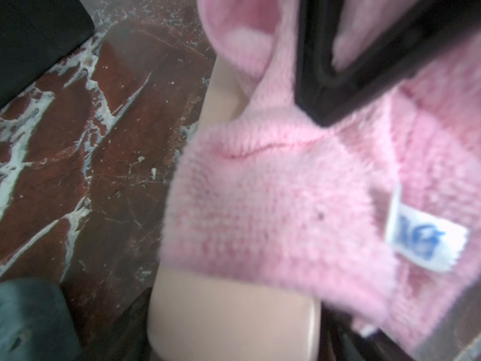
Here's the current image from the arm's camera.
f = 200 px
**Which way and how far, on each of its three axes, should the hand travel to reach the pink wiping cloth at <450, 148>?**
Right by 5.3 centimetres, up by 7.1 centimetres and back by 1.3 centimetres

